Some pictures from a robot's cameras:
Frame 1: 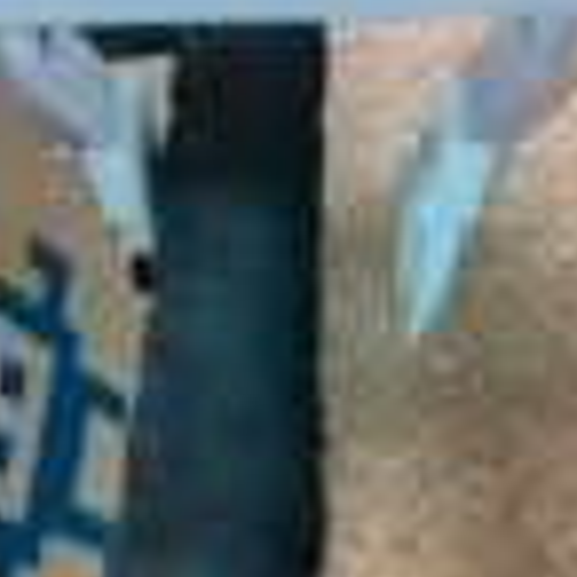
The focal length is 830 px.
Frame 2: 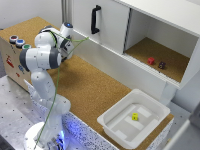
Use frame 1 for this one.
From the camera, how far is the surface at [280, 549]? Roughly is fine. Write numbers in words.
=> Twelve centimetres.
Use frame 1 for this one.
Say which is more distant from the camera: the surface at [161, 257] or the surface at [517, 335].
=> The surface at [517, 335].
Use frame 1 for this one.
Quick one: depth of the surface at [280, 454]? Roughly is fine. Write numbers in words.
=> Thirteen centimetres.
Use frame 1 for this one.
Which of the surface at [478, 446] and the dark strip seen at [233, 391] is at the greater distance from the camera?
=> The surface at [478, 446].
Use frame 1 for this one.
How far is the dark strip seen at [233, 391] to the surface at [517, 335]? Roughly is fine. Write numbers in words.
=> Sixteen centimetres.
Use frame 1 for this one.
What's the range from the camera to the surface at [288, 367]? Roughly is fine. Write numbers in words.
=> Fourteen centimetres.
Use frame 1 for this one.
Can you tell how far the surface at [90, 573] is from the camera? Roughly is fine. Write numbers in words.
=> Twenty-one centimetres.
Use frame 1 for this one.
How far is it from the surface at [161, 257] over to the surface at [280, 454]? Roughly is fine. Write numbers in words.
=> Four centimetres.
